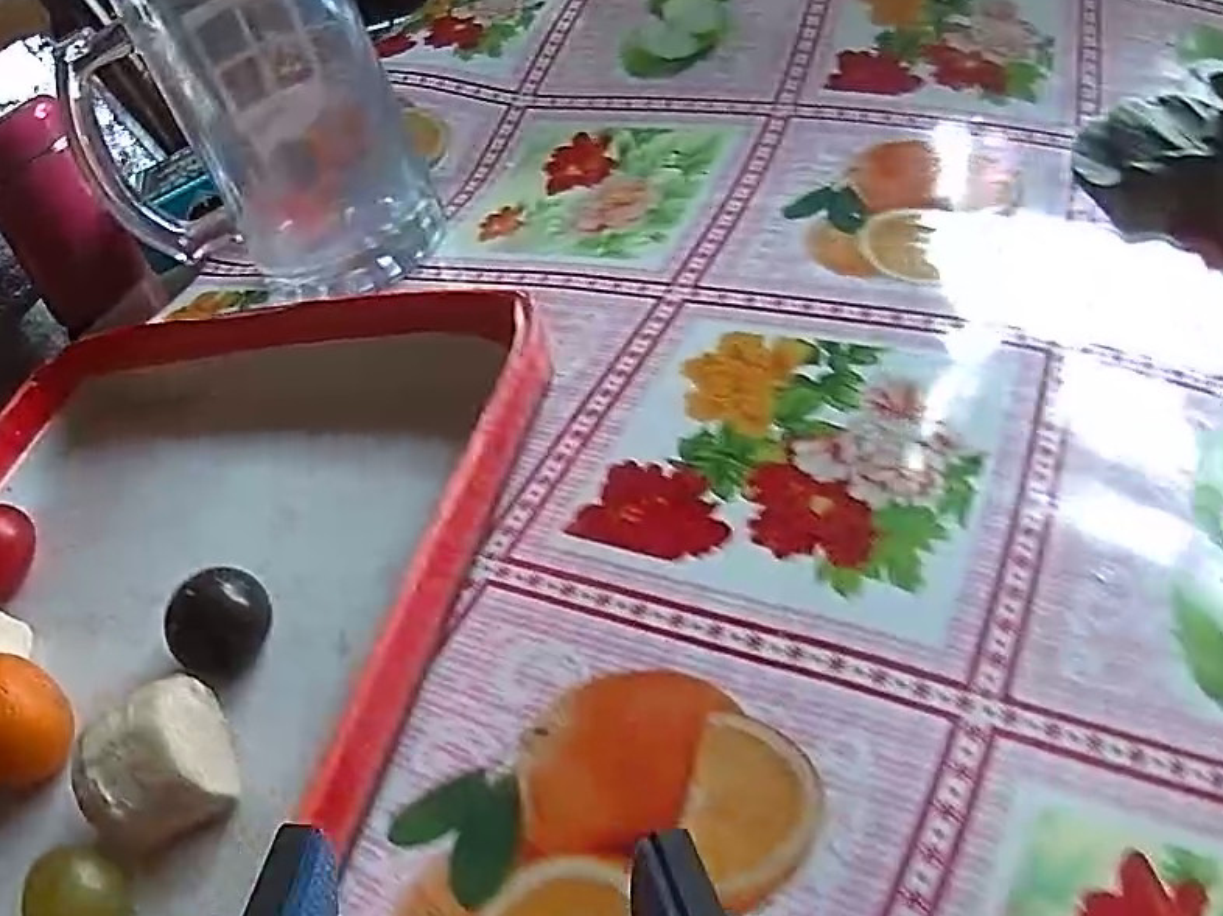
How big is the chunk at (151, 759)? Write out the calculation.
Physical size ≈ 3.2 cm
Edges: (124, 701), (186, 832)
Size in the image = √((186 - 124)² + (832 - 701)²) = 145 px
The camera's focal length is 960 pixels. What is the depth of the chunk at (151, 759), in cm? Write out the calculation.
Distance = focal length × physical size / size in the image = 960 × 3.2 / 145 = 21.2 cm
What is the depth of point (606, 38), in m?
0.40
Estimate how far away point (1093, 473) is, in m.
0.20
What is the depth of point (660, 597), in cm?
21.9
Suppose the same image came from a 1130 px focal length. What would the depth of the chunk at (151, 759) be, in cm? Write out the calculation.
Distance = focal length × physical size / size in the image = 1130 × 3.2 / 145 = 24.9 cm
